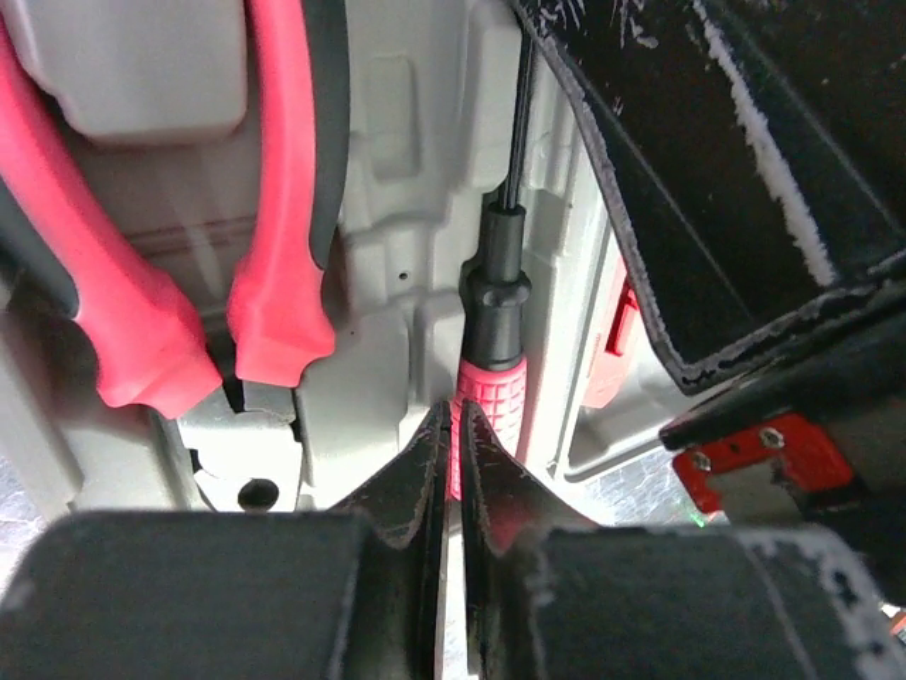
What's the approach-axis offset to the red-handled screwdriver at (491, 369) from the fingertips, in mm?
6mm in the pointing direction.
